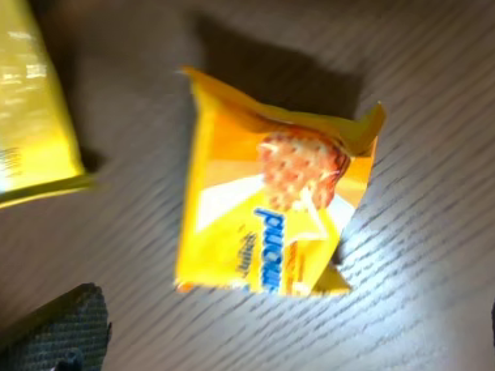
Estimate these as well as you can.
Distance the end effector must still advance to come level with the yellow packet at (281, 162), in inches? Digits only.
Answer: 1.4
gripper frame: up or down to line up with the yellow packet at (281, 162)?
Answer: up
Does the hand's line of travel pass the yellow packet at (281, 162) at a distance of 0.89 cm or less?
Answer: no
